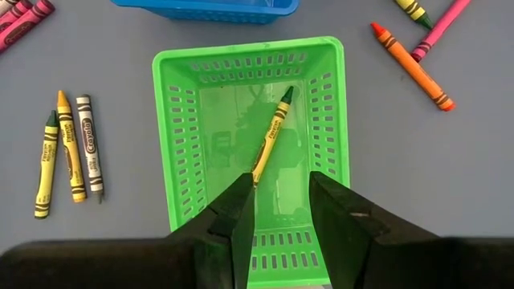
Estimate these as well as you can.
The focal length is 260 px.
If this photo were rotated 90 degrees counterclockwise, would the yellow crayon at (63, 104) be above or below the pink crayon at (448, 19)? below
Should the operator aim the camera further right or left to frame the pink crayon at (448, 19) in the middle? right
From the camera's angle, does the orange crayon at (439, 97) head right if it's pushed away from the yellow crayon at (63, 104)? yes
If the photo were rotated a quarter turn counterclockwise, would the orange crayon at (439, 97) end up nearer the bottom or top? top
